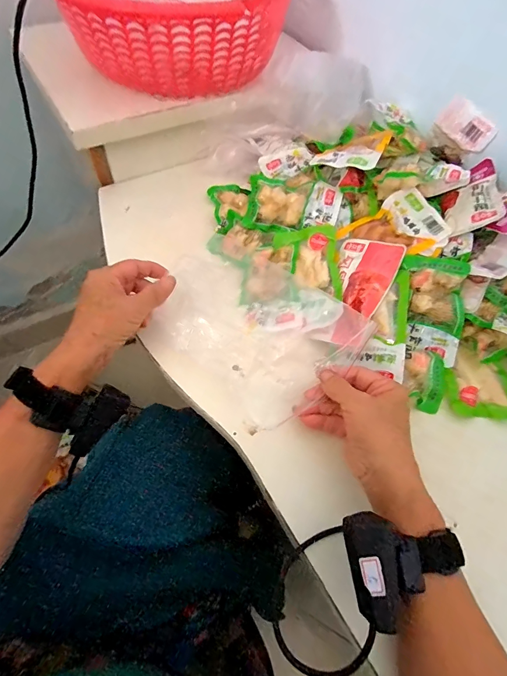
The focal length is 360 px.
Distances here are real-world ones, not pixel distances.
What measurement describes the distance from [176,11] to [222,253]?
0.850 feet

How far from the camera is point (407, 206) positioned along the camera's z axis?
440mm

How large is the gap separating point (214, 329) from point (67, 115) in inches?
14.12

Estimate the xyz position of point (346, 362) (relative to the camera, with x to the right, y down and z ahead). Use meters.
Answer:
(0.096, 0.026, 0.368)

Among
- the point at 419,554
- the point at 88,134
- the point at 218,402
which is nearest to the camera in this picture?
the point at 419,554

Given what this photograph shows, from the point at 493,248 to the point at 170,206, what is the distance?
437 millimetres

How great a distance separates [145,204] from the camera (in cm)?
52.8

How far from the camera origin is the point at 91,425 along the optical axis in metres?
0.370

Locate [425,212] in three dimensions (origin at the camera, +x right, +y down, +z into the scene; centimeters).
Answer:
(21.1, -15.4, 43.8)

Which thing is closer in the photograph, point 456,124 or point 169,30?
point 169,30

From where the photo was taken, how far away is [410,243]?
0.429 m

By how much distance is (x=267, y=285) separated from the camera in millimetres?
444

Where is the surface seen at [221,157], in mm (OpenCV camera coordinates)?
(-50, -277, 547)

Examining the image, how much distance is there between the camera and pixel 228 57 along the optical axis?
1.492 feet

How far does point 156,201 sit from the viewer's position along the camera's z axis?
21.09 inches

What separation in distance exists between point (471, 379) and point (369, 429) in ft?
0.573

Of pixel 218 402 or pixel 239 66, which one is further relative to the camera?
pixel 239 66

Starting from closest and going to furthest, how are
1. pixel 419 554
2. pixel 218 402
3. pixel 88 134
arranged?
pixel 419 554 → pixel 218 402 → pixel 88 134

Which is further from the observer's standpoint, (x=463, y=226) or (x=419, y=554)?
(x=463, y=226)

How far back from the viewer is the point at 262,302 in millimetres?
445

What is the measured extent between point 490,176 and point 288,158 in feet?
0.862

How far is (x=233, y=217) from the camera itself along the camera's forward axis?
0.489 metres

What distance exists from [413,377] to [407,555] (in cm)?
18.5
